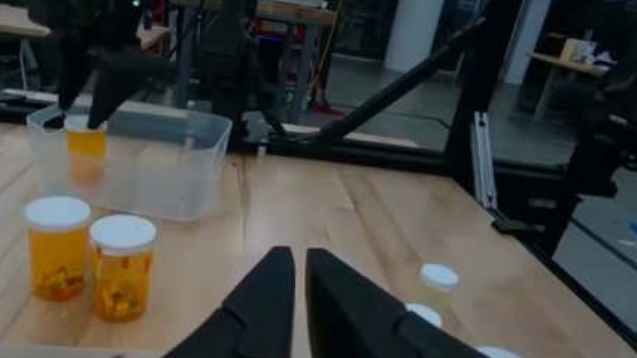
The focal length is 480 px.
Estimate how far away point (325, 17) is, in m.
2.187
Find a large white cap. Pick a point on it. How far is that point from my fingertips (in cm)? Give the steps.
Where the fingertips would meet: pixel (308, 276), depth: about 11.0 cm
Large white cap: pixel (440, 276), depth: about 35.9 cm
Forward = object depth - fingertip depth = 35.9 - 11.0 = 24.9 cm
Right of the fingertips: about 12.2 cm
Down from the fingertips: about 4.4 cm
Distance = sqrt(forward^2 + right^2 + down^2) = sqrt(24.9^2 + 12.2^2 + 4.4^2) = 28.1 cm
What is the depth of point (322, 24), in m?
2.220
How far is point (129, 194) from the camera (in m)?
0.512
